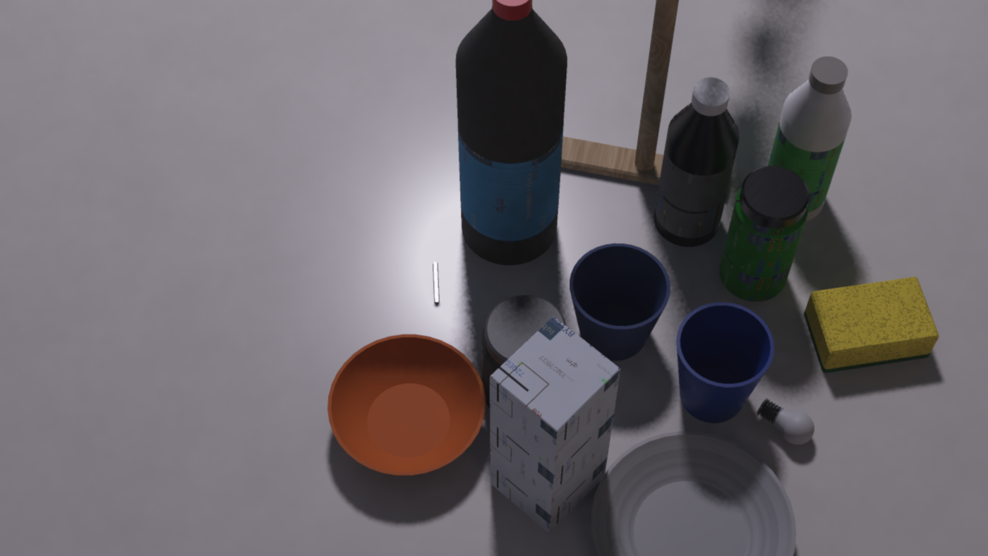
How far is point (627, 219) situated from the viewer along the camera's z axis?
1.376 m

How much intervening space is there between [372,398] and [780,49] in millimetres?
549

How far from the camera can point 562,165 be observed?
1401 millimetres

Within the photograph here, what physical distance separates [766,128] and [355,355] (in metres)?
0.463

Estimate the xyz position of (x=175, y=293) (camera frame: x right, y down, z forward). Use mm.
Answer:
(-284, 14, 1334)

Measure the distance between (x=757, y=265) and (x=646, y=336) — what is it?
11.3 centimetres

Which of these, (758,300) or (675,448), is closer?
(675,448)

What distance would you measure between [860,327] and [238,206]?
0.569 metres

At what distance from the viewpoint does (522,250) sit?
1332 millimetres

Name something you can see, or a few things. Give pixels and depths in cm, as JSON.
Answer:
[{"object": "bottle", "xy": [696, 166], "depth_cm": 125.6}, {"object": "bowl", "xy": [406, 404], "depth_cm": 127.1}]

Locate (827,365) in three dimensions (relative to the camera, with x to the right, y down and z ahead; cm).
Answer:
(28.5, 7.4, 127.8)

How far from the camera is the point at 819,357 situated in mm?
1293

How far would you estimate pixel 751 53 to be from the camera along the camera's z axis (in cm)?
148.0

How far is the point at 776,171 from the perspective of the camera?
1.242 m

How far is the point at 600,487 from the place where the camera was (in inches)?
47.60

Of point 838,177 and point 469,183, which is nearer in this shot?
point 469,183

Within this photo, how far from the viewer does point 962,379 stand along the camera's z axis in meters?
1.288

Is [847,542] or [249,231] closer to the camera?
[847,542]
